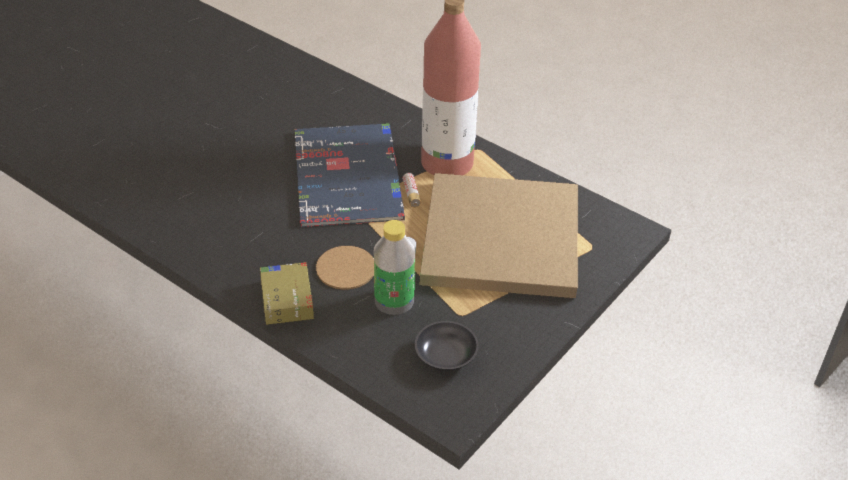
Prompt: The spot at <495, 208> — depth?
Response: 1.77 metres

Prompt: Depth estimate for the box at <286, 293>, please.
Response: 1.62 metres

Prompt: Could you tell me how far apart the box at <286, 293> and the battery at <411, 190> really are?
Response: 0.30 metres

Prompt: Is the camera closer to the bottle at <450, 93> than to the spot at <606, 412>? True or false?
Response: true

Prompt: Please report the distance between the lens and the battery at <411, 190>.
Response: 1.81 metres

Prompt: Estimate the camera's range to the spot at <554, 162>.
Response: 2.84 metres

